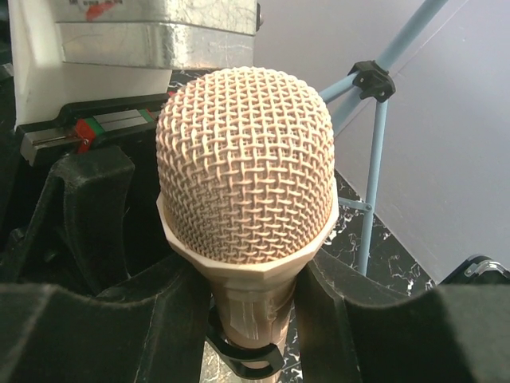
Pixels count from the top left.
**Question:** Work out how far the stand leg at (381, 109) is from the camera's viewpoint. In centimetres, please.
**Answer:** Its depth is about 39.1 cm.

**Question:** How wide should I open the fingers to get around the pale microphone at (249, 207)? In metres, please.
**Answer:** It's about 0.051 m across.

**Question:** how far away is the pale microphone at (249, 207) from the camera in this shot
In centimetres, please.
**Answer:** I'd say 7.2 cm.

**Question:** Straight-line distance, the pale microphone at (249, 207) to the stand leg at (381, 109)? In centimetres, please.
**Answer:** Roughly 37.4 cm.

